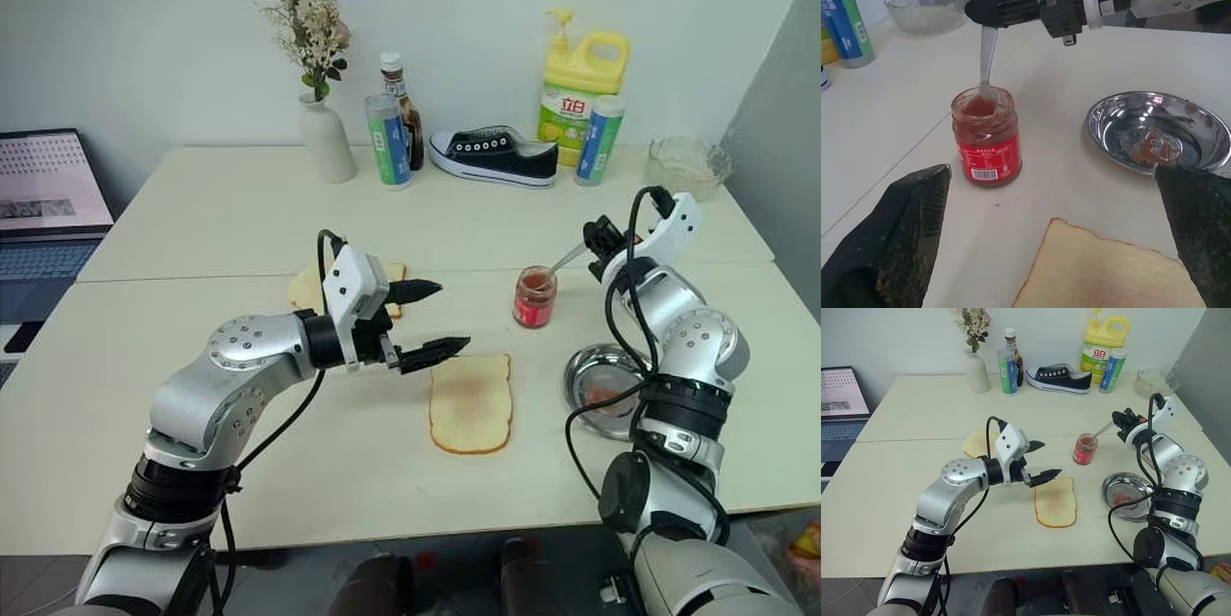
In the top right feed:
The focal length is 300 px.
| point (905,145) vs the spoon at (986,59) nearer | The spoon at (986,59) |
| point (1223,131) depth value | 11.3in |
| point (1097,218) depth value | 9.7in |
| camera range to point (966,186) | 11.2in |
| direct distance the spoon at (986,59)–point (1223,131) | 9.4in |
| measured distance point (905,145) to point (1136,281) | 10.6in |
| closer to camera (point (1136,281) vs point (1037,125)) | Point (1136,281) |
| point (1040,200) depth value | 10.5in |
